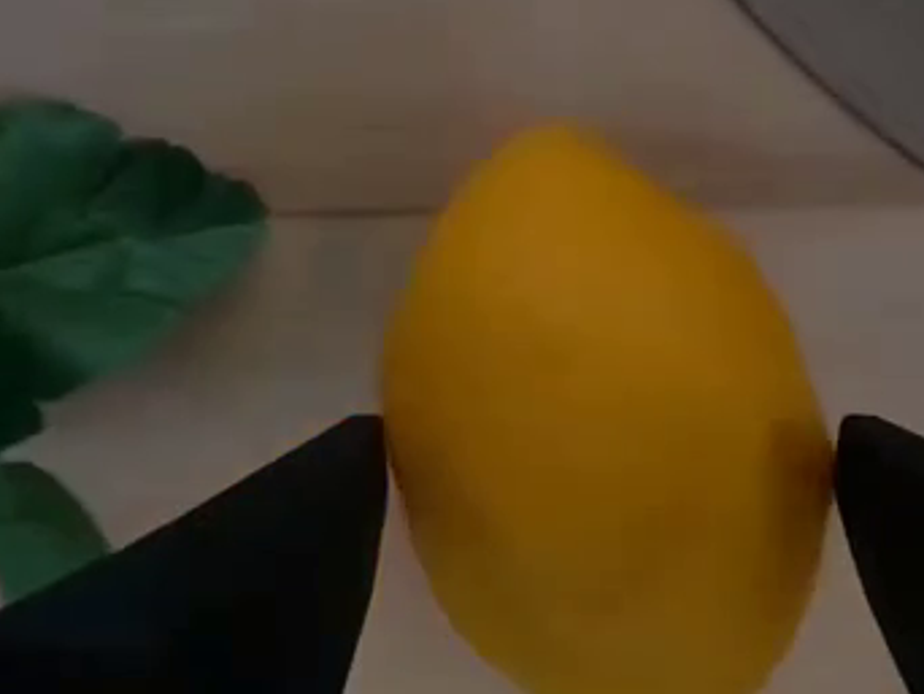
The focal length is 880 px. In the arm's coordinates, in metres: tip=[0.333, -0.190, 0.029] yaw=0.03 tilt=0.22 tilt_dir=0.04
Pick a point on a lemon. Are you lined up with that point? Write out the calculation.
Lemon: pixel (601, 455)
Spot straight below the gripper: (621, 460)
Offset right in the image ≈ -0.005 m
Offset up in the image ≈ 0.006 m
Image right, in the arm's axes = (cos(yaw), sin(yaw)) = (cos(0.03), sin(0.03)) = (1.000, 0.030)
Image up, in the arm's axes = (-sin(yaw), cos(yaw)) = (-0.030, 1.000)
Move = offset right × image right + offset up × image up = -0.005 × (1.000, 0.030) + 0.006 × (-0.030, 1.000) = (-0.005, 0.006) m
Target = tip + move = (0.333, -0.190) + (-0.005, 0.006) = (0.328, -0.184) m
Distance to move = √((-0.005)² + 0.006²) = 0.008 m
Lined up (within 0.02 m)? 0.008 < 0.02, so yes
